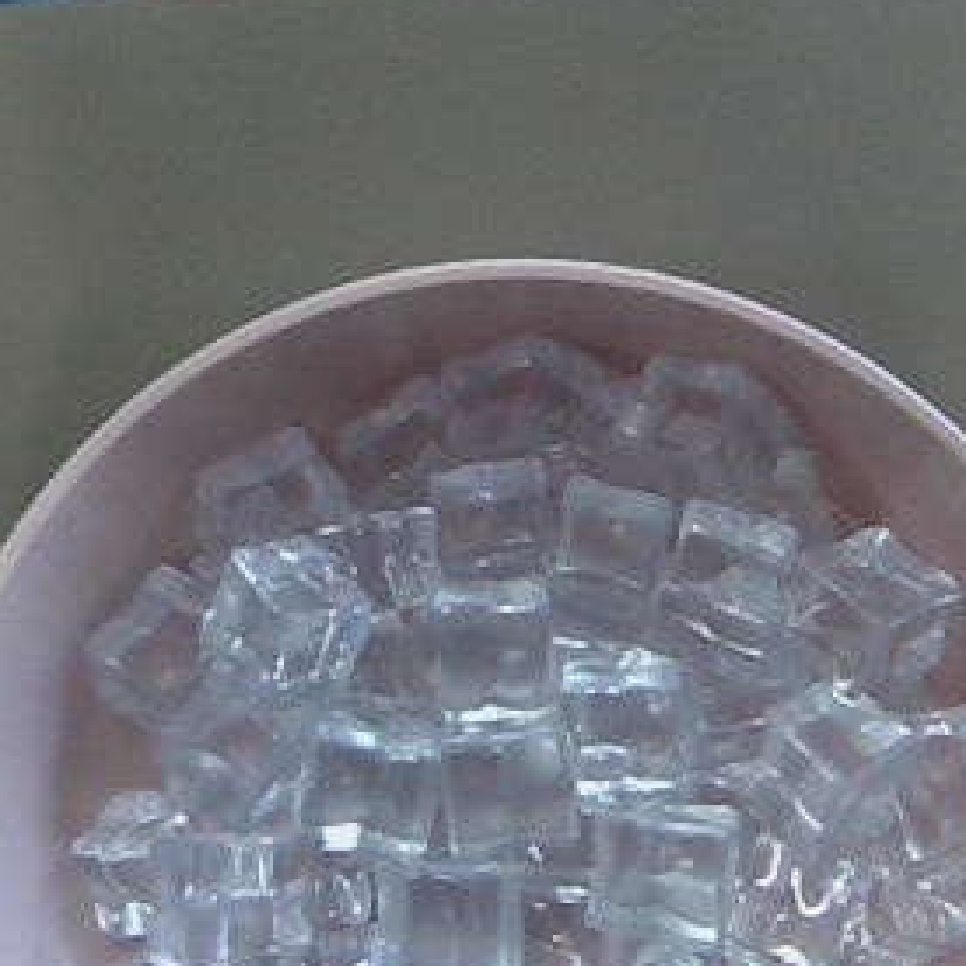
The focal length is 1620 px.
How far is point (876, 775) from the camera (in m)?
0.299
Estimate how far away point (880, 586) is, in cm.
30.4
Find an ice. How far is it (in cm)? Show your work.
Location: (141, 652)
Opposite edges: (105, 700), (208, 596)
Size in pixels = √((208 - 105)² + (700 - 596)²) = 146 px
True size ≈ 2.8 cm
Depth = focal length · true size / size in pixels = 1620 · 2.8 / 146 = 31.1 cm
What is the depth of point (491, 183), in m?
0.366
